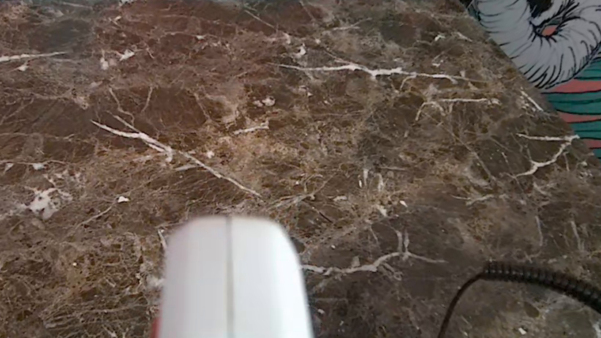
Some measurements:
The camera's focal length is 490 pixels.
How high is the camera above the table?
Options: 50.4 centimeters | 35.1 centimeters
35.1 centimeters
